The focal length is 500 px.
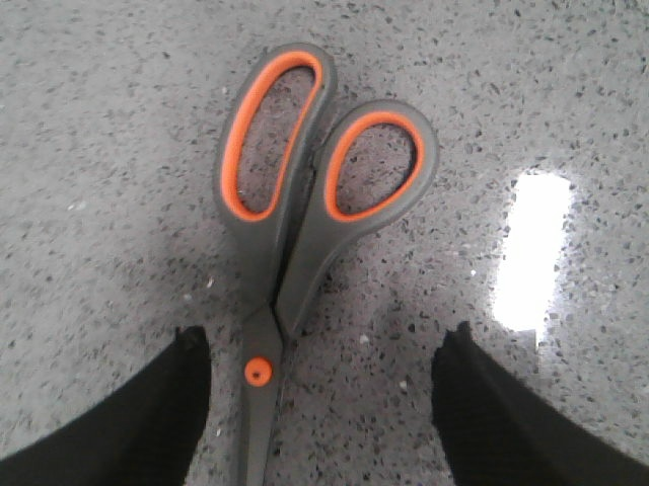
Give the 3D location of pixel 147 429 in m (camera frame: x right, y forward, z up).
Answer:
(-0.027, 0.076, -0.031)

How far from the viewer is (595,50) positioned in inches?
7.01

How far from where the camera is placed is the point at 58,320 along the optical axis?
208 mm

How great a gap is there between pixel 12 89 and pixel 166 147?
0.250 feet

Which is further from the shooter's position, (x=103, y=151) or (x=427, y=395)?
(x=103, y=151)

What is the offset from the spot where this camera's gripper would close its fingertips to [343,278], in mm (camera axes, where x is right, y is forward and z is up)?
(7, 74, 12)

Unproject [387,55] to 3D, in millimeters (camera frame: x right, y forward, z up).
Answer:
(24, 191, 64)

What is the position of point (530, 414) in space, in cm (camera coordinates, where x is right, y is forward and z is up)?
(3.3, 8.1, -3.1)

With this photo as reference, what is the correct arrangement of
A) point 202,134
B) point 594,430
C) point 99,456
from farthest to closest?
1. point 202,134
2. point 594,430
3. point 99,456

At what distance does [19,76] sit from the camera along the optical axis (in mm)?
217

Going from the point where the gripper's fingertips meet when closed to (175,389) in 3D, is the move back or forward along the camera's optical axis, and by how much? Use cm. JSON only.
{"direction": "back", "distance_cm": 2.8}

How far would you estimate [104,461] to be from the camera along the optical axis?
0.211ft

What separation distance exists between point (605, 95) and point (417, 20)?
0.237 feet

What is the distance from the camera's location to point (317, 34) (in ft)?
0.644

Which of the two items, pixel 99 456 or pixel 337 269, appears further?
pixel 337 269

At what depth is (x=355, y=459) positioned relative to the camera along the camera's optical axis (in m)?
0.185

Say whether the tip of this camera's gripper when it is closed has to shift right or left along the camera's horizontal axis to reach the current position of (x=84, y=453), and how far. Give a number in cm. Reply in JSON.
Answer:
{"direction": "left", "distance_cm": 3.1}

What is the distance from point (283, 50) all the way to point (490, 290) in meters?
0.115

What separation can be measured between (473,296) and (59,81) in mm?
190

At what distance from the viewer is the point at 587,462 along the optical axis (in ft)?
0.223

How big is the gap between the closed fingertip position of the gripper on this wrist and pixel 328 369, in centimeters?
7.6

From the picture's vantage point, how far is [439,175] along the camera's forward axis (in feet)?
0.608

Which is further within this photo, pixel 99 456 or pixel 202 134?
pixel 202 134

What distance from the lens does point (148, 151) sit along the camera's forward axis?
0.674 ft

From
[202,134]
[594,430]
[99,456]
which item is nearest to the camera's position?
[99,456]

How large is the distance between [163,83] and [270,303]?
100 mm
